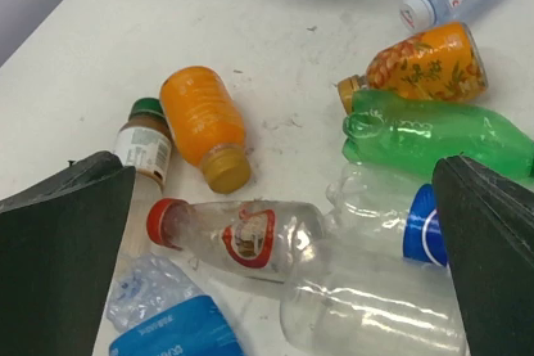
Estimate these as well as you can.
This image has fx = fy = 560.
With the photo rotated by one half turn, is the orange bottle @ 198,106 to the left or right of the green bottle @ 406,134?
Right.
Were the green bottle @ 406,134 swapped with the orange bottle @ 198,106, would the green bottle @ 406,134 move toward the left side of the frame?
Yes.
